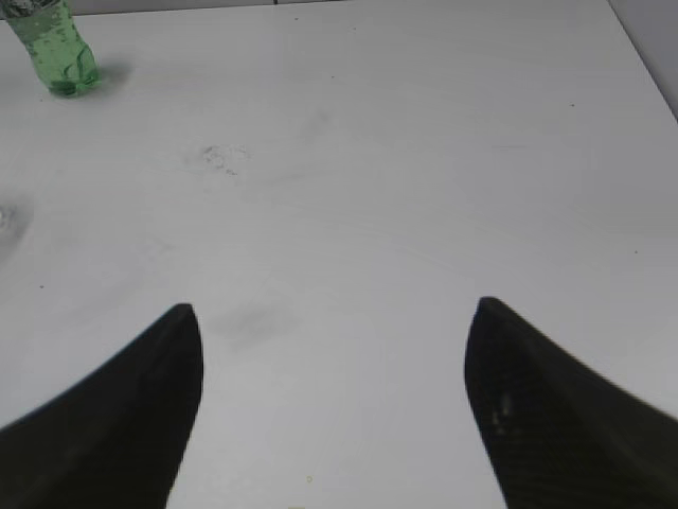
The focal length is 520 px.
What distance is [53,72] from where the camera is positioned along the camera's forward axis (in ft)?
1.780

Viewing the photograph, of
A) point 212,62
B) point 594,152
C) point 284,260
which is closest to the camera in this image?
point 284,260

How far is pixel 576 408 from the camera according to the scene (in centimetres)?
7.8

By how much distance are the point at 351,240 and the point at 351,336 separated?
8.5 centimetres

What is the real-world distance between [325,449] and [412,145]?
0.277 metres

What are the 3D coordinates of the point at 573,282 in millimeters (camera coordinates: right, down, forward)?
(169, 34, 381)

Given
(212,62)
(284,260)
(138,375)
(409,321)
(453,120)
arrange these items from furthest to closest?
(212,62) > (453,120) > (284,260) > (409,321) > (138,375)

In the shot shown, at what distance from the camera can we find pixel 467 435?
0.321 m

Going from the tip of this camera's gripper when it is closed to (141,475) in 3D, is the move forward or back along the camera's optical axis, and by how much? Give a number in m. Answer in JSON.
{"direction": "back", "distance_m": 0.037}

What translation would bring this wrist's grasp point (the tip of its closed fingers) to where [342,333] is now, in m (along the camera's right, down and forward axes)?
(0.002, 0.044, 0.247)

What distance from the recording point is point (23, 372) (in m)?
0.366

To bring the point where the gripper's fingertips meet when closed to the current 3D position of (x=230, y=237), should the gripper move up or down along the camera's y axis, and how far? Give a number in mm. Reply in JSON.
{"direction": "up", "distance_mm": 24}

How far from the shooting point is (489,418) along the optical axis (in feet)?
0.358

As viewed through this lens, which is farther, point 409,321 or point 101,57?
point 101,57

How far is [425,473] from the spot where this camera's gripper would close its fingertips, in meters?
0.227

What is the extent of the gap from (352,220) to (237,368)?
0.493ft

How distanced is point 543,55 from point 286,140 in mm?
286

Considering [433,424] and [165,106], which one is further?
[165,106]

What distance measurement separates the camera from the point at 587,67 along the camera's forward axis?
530 millimetres

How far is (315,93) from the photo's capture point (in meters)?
0.536

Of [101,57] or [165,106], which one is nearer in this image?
[165,106]

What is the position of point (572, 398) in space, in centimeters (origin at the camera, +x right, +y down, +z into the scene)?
(3.6, 2.5, 8.1)

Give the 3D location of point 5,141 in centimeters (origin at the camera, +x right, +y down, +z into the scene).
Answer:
(-33.6, -9.4, 52.4)

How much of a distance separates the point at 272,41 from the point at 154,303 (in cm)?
34.9

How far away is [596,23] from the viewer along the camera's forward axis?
1.886ft

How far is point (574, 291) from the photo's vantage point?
37.7 centimetres

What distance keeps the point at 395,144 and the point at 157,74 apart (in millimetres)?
286
